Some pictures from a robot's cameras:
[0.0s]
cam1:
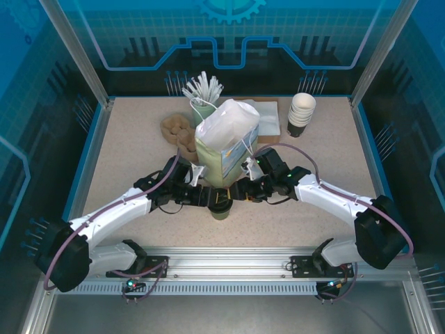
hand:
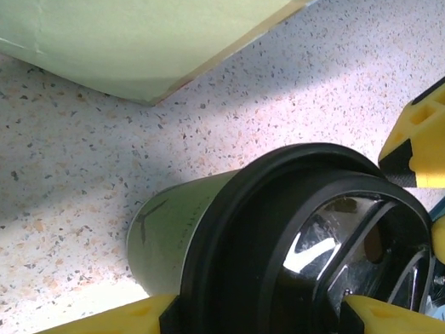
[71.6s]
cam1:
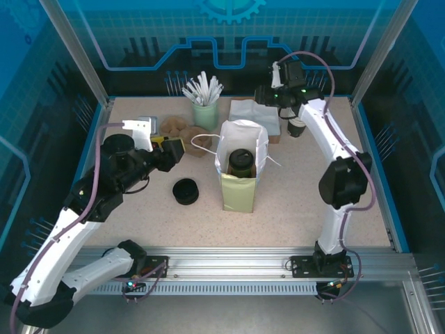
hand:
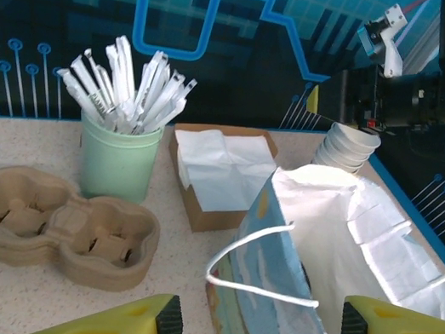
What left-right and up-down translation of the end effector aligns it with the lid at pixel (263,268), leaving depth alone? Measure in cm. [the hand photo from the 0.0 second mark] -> right by 0.1; up by 1.9
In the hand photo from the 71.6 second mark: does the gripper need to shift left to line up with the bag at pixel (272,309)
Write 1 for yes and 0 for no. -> 0
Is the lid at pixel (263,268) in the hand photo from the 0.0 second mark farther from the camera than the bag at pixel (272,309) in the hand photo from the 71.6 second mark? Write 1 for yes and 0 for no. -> 0
